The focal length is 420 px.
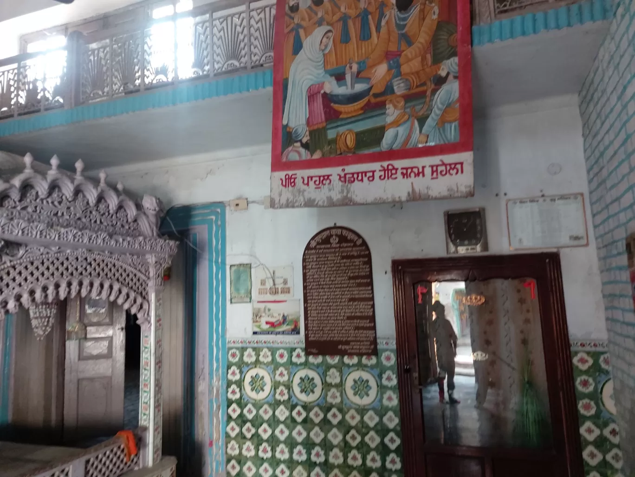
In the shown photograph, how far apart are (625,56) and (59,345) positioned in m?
4.34

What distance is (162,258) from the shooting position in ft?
9.68

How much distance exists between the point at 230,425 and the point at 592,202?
3.07 m

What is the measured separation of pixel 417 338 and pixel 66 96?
3.13 m

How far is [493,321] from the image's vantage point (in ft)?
9.50

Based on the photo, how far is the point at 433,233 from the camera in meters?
3.02

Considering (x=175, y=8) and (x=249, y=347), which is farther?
(x=175, y=8)

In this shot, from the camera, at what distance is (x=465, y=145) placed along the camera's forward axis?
2150 millimetres

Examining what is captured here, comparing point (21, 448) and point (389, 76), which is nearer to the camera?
point (389, 76)

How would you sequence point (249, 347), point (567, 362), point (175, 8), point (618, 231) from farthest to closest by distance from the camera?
point (175, 8), point (249, 347), point (567, 362), point (618, 231)

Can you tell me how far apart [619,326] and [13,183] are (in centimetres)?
334

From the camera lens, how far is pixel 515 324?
9.33 ft

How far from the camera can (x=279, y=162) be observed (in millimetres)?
2500

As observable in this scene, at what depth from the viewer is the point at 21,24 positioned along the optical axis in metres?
5.04

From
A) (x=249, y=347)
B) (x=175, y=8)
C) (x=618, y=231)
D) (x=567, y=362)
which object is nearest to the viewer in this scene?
(x=618, y=231)

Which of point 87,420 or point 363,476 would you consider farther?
point 87,420

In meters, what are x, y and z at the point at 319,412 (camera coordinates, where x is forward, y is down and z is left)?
(3.14, 1.30, -0.02)

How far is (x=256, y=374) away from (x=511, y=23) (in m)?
2.88

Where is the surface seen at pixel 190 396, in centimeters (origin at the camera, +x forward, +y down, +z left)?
(349, 131, 106)

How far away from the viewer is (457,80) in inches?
87.7

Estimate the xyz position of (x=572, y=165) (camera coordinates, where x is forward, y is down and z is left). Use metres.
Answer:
(2.78, -0.48, -1.68)

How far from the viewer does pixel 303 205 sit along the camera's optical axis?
243 centimetres

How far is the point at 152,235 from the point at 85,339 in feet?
4.71
